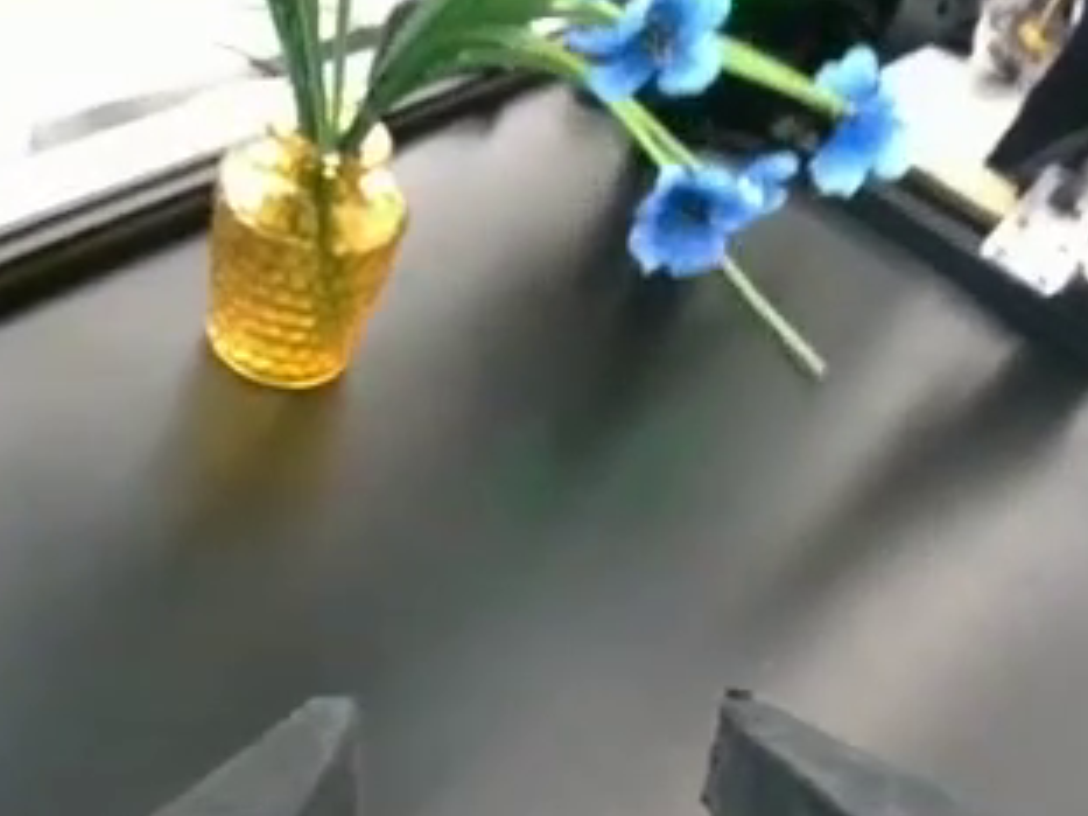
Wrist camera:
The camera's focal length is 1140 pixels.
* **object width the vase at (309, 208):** 3 in
